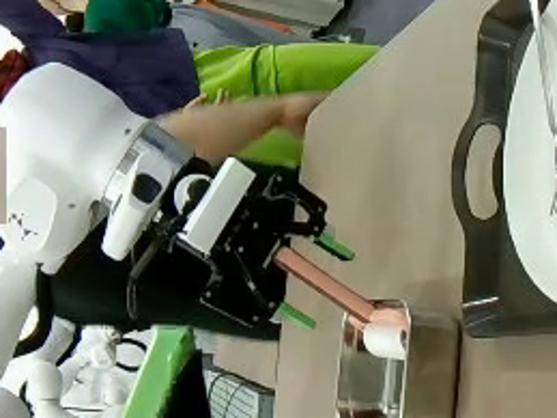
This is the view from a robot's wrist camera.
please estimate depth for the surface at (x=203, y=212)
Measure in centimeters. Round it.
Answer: 62 cm.
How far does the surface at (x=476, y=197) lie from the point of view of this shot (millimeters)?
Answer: 692 mm.
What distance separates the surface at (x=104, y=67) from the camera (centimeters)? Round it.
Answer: 214 cm.
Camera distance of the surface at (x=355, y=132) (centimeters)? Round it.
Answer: 109 cm.
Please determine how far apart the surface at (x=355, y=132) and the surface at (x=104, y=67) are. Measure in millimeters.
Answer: 1246 mm.
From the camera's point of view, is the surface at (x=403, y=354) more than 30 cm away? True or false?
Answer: True.
